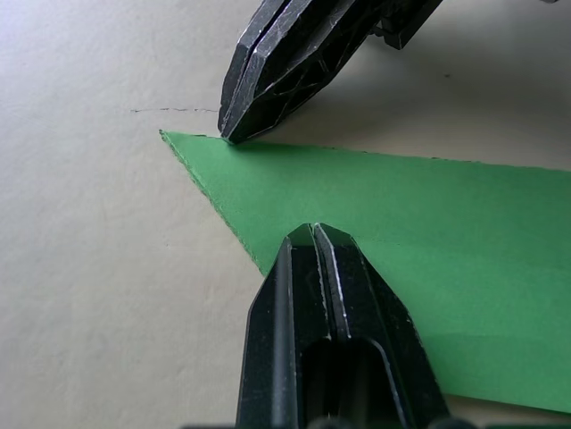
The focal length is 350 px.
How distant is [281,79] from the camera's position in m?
0.108

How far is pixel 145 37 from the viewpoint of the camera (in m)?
0.147

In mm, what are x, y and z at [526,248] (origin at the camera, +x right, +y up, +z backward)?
(68, -10, -98)

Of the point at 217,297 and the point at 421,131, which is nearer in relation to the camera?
the point at 217,297

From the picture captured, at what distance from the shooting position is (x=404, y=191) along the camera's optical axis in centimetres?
10.8

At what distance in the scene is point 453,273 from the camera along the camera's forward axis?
0.311 feet

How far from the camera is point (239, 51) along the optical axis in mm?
109

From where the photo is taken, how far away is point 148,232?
10.4 cm

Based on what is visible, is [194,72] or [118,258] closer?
[118,258]

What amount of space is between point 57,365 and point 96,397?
0.045 ft

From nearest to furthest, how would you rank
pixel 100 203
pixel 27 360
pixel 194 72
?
1. pixel 27 360
2. pixel 100 203
3. pixel 194 72

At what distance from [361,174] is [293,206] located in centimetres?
2.4

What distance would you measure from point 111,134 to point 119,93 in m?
0.020

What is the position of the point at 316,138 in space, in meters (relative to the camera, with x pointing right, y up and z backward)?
(0.010, 0.026, -0.123)

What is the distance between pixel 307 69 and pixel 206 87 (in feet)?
0.141

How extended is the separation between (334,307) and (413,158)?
69 millimetres

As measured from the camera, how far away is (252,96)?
0.108 metres

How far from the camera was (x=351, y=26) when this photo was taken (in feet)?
0.351

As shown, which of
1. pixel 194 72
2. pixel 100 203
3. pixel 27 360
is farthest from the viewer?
pixel 194 72

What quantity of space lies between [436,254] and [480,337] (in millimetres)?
23

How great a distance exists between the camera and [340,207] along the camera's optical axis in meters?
0.105

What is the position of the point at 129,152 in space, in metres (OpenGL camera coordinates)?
(-0.052, 0.021, -0.117)

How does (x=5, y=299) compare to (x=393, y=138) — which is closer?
(x=5, y=299)
